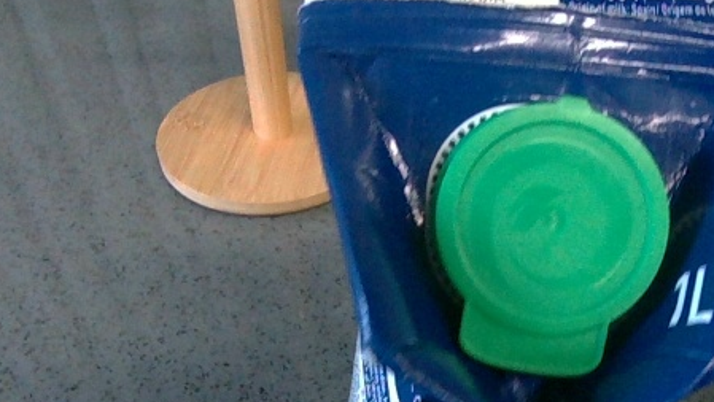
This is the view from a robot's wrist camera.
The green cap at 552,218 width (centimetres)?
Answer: around 2.9 centimetres
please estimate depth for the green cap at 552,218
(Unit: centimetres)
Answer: around 7.9 centimetres
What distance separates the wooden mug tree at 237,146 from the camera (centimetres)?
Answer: around 35.3 centimetres
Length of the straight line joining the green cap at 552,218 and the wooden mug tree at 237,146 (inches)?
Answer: around 12.0 inches
